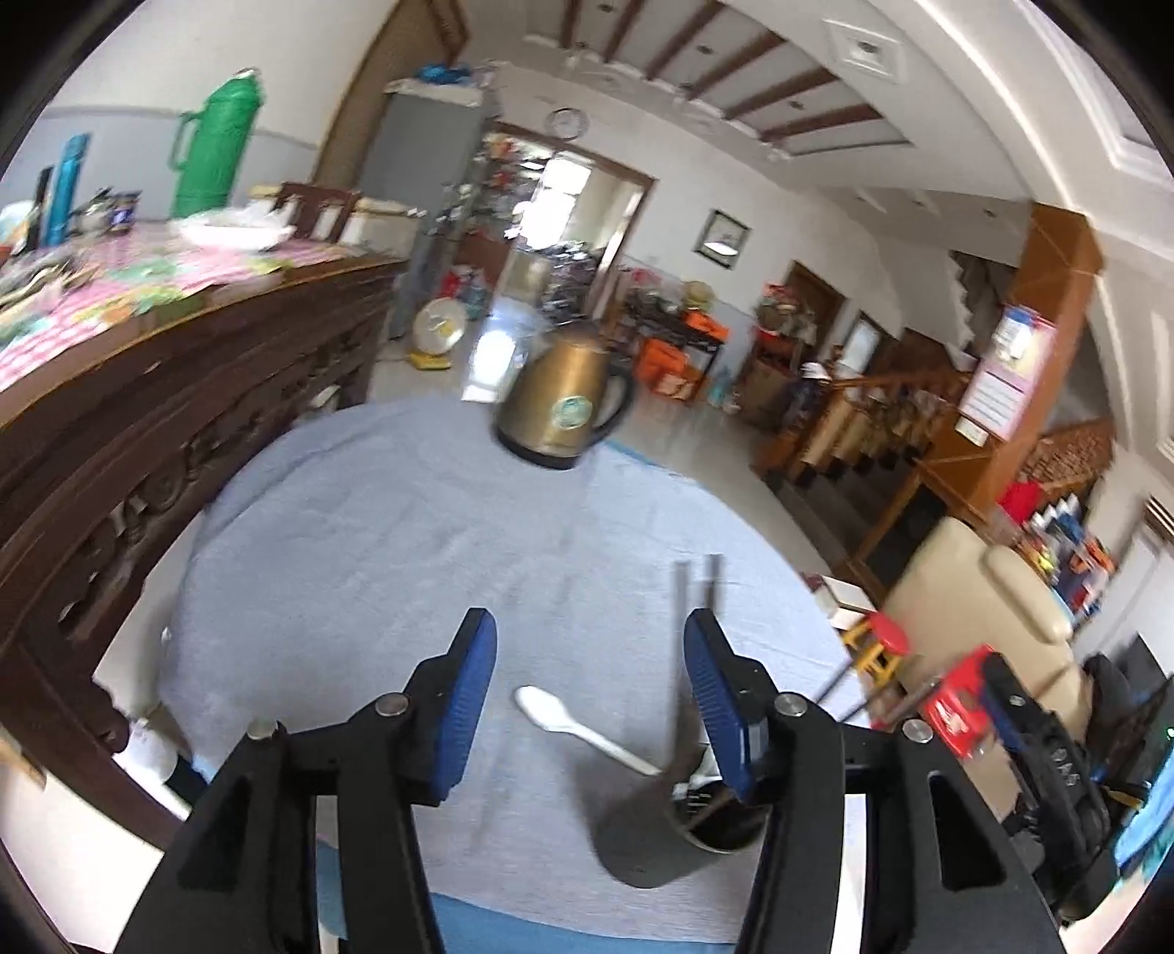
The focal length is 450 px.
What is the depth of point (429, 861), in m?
0.205
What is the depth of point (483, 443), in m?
0.687
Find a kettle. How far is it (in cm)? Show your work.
Location: (548, 422)
Edges: (521, 457), (606, 351)
Size in the image = sqrt((606 - 521)**2 + (457 - 351)**2) = 136 px
Actual size ~ 21.0 cm
Distance = focal length * actual size / size in the image = 450 * 21.0 / 136 = 69.5 cm
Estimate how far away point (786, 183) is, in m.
3.573
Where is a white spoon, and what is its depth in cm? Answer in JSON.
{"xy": [548, 713], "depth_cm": 34.2}
